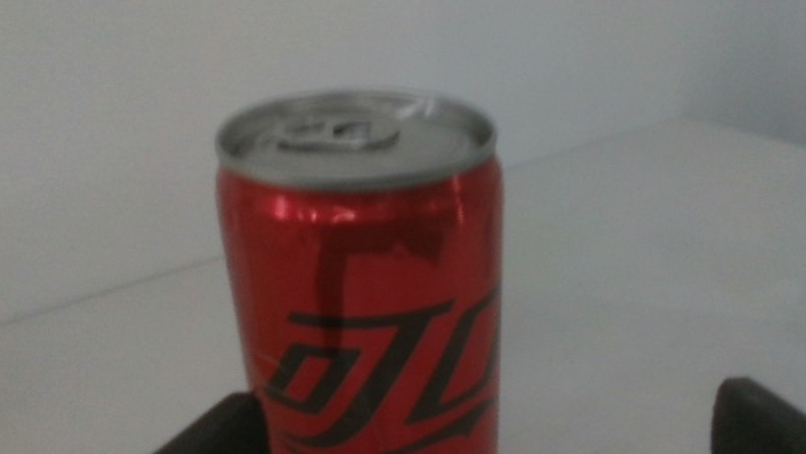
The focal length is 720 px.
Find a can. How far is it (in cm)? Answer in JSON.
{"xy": [359, 186], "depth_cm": 15.4}
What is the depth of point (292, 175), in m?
0.15
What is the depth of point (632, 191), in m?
0.50
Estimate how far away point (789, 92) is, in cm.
74.3
